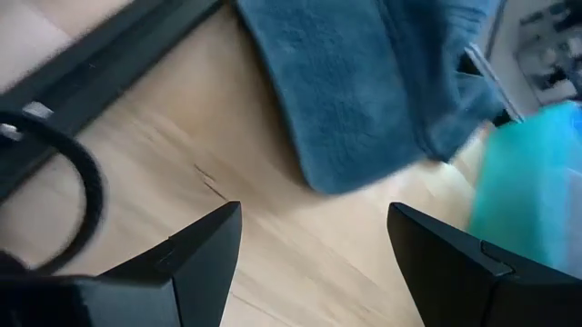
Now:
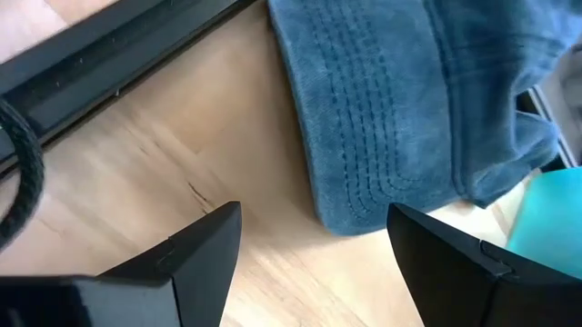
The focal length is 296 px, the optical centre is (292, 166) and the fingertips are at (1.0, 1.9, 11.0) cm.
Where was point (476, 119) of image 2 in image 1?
[423, 79]
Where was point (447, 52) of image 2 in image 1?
[392, 26]
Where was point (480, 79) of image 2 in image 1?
[420, 45]
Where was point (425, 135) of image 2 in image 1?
[383, 98]
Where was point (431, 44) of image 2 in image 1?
[379, 25]
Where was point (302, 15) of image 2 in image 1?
[268, 10]
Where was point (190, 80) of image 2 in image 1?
[179, 74]
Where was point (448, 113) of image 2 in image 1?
[399, 75]
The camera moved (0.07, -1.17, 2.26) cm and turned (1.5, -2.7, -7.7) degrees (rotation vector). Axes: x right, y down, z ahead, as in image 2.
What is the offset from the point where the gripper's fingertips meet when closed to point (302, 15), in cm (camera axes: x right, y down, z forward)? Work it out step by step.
In image 1: (268, 10)
Lens distortion: small
Corrected for the turn = (268, 10) rotated by (-1.5, 2.7, 7.7) degrees = (302, 19)
Disparity in y = 19 - 15 = 4 px, too small to triangulate
Estimated depth ~ 13.1 cm
Right of the camera = (x - centre x) * depth / focal length = (302 - 292) * 13.1 / 296 = 0.4 cm
Down from the camera = (y - centre y) * depth / focal length = (15 - 166) * 13.1 / 296 = -6.7 cm
Offset = (right, down, depth) - fingertips = (0.4, -6.7, 13.1) - (1.0, 1.9, 11.0) = (-0.6, -8.6, 2.1) cm
Between the fingers? no
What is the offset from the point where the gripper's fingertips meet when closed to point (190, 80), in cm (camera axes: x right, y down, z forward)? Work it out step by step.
In image 1: (179, 74)
Lens distortion: small
Corrected for the turn = (179, 74) rotated by (-1.5, 2.7, 7.7) degrees = (208, 71)
Disparity in x = 208 - 190 = 18 px
Pixels from centre = 208 - 292 = -84 px
Depth = (focal length * move right - pixels from centre * move ahead) / disparity = (296 * 0.07 - (-84) * 2.26) / 18 = (20.72 - (-189.84)) / 18 = 210.56 / 18 = 11.7 cm
Right of the camera = (x - centre x) * depth / focal length = (190 - 292) * 11.7 / 296 = -4.0 cm
Down from the camera = (y - centre y) * depth / focal length = (80 - 166) * 11.7 / 296 = -3.4 cm
Offset = (right, down, depth) - fingertips = (-4.0, -3.4, 11.7) - (1.0, 1.9, 11.0) = (-5.0, -5.3, 0.7) cm
Between the fingers? no
